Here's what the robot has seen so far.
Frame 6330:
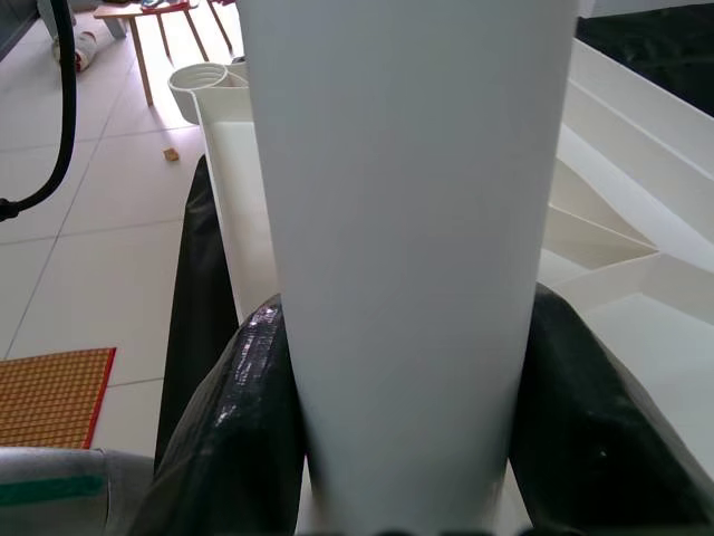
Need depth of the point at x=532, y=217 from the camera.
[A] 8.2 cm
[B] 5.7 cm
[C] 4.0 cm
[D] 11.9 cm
[B] 5.7 cm

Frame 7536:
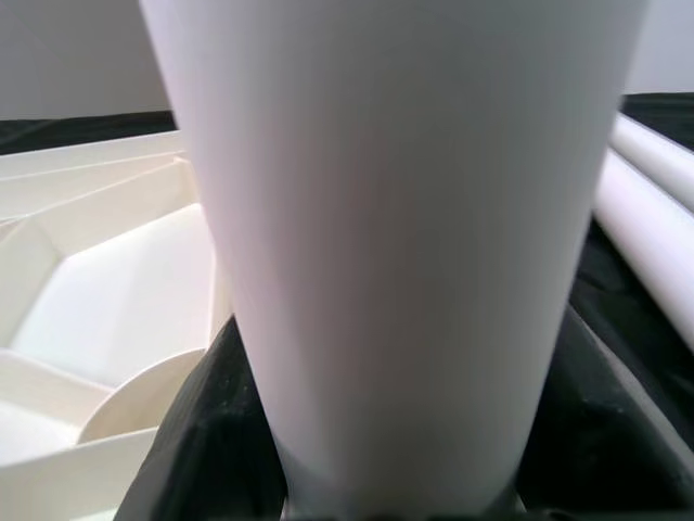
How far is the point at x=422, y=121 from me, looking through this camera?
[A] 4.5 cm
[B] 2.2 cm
[A] 4.5 cm

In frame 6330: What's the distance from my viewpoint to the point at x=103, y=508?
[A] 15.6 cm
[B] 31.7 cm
[B] 31.7 cm

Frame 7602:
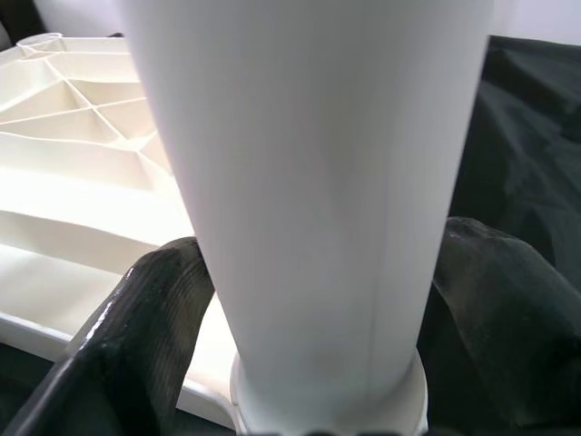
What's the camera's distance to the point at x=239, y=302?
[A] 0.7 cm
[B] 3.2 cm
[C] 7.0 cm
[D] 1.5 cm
[C] 7.0 cm

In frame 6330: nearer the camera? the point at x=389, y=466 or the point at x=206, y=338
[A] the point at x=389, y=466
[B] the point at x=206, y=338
[A] the point at x=389, y=466

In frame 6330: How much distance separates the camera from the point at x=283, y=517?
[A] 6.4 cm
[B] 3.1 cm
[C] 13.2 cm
[A] 6.4 cm

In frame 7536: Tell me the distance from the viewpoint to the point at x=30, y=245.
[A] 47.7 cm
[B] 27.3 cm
[B] 27.3 cm

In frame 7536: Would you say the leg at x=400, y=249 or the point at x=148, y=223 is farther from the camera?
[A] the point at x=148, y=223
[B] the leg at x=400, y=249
[A] the point at x=148, y=223

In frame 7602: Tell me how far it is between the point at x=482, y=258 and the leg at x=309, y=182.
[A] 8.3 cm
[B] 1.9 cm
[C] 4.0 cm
[C] 4.0 cm

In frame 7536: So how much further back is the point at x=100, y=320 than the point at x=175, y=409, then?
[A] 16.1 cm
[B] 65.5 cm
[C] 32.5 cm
[A] 16.1 cm

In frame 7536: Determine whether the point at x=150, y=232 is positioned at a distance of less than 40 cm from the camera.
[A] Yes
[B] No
[A] Yes

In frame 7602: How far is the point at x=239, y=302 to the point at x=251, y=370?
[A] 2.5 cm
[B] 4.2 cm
[A] 2.5 cm

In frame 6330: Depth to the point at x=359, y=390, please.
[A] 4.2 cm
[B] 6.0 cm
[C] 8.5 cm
[B] 6.0 cm

